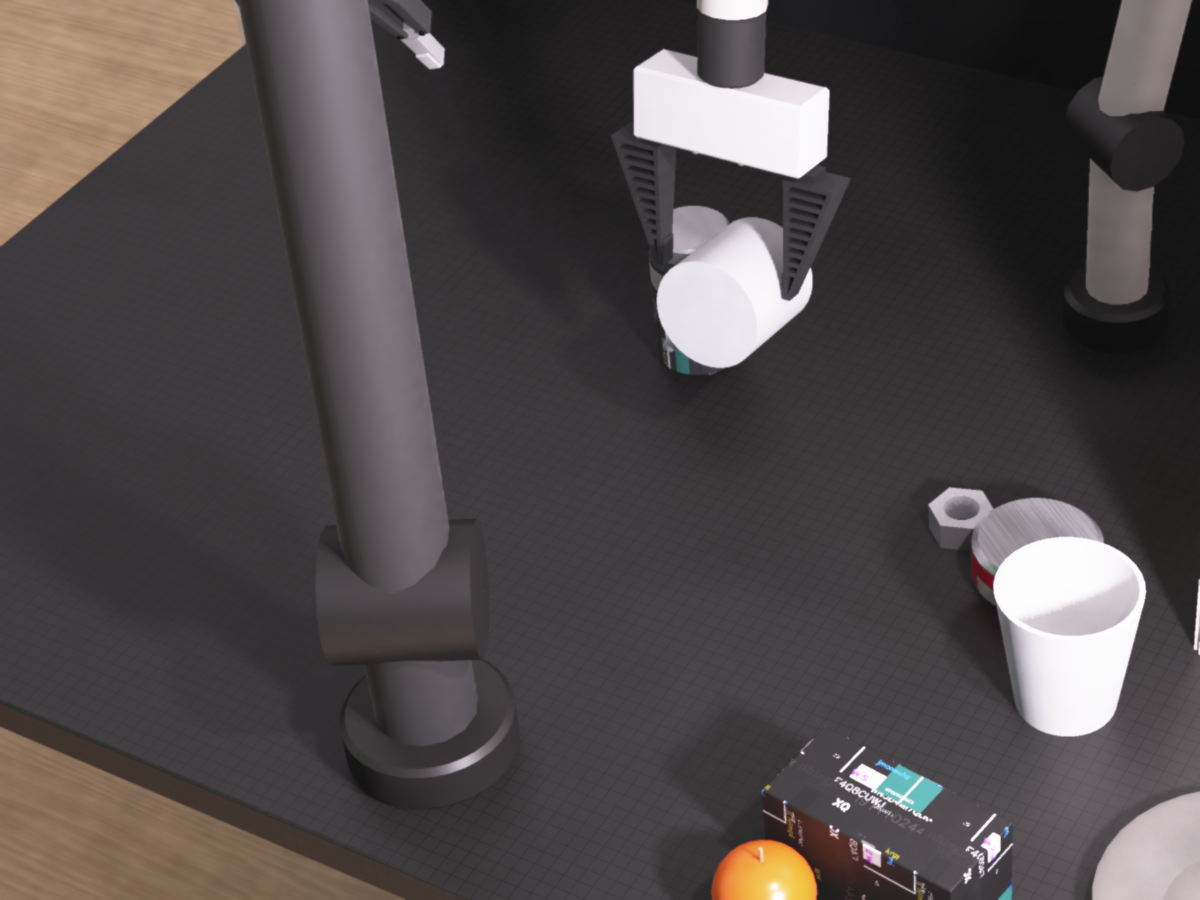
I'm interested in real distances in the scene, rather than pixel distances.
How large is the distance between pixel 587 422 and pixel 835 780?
0.458m

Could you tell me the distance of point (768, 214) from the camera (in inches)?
81.61

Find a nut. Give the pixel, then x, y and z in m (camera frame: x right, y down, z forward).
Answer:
(954,510), at (0.239, 0.041, 1.778)

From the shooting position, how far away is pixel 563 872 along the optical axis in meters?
1.577

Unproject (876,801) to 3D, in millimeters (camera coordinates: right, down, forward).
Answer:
(158, 200, 1502)

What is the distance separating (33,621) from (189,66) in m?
2.217

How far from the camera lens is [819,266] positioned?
6.611 feet

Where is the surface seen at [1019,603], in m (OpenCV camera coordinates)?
(0.259, 0.095, 1.629)

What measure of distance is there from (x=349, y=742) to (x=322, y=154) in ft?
1.397

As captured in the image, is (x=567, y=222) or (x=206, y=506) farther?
(x=567, y=222)

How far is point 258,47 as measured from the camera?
1.340 meters

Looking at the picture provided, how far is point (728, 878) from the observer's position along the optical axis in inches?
59.00

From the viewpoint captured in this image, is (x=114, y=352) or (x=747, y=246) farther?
(x=114, y=352)

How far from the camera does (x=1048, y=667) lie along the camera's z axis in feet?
5.175

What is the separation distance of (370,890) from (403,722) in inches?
42.40

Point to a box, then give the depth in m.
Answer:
(884, 828), 1.486 m

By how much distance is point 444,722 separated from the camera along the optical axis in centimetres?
161.1

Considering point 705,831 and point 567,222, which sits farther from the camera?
point 567,222

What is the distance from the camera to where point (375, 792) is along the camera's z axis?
1.629 metres
